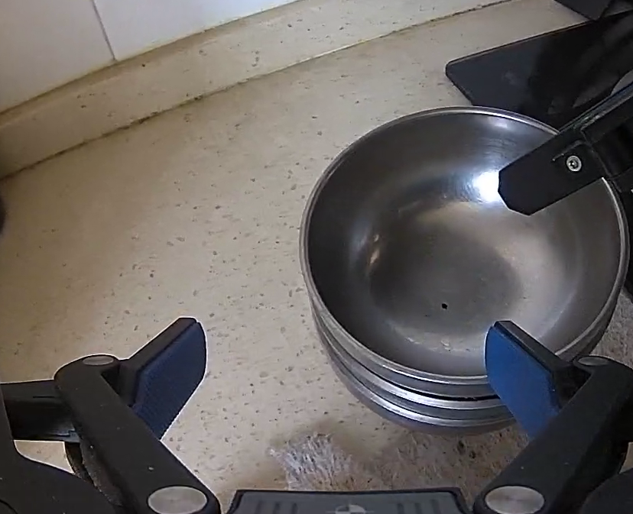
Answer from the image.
the surface at (x=93, y=406) distance from viewpoint - 8.5 cm
the surface at (x=25, y=374) depth from viewpoint - 26.7 cm
distance the surface at (x=545, y=489) to the surface at (x=578, y=75) - 35.2 cm
the surface at (x=145, y=334) compared to the surface at (x=578, y=75), nearer - The surface at (x=145, y=334)
the surface at (x=339, y=140) compared to the surface at (x=487, y=462), nearer - The surface at (x=487, y=462)
the surface at (x=545, y=489) camera range - 6.3 cm
